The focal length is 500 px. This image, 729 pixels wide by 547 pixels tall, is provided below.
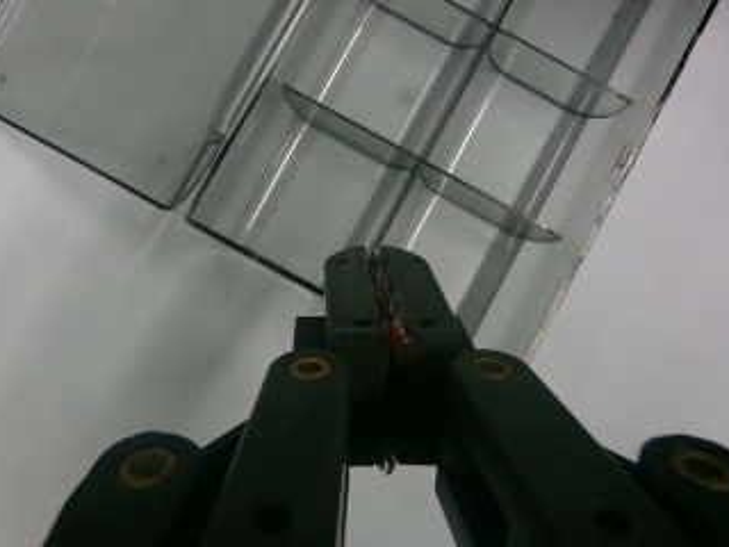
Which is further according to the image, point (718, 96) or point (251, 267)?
point (718, 96)

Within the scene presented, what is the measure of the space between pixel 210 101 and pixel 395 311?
0.157 metres

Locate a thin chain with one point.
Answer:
(383, 299)

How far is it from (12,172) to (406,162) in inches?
6.48

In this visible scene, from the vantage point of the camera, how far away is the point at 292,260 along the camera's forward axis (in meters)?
0.204

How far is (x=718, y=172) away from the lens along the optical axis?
22.5 centimetres

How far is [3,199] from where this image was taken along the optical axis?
196 mm

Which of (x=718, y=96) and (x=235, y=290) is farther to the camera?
(x=718, y=96)

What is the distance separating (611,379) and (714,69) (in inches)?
5.58

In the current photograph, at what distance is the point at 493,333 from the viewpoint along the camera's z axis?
0.699ft

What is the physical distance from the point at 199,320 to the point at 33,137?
10.5 centimetres

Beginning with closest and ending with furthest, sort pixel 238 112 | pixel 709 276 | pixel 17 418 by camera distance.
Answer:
pixel 238 112 → pixel 17 418 → pixel 709 276

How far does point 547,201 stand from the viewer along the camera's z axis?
0.215m

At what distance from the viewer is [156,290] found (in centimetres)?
20.1

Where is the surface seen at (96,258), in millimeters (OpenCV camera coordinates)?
(-112, -6, 199)

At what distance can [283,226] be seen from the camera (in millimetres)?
204

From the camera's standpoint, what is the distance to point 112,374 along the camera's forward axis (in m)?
0.198

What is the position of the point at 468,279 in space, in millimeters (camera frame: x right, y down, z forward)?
(43, 2, 211)
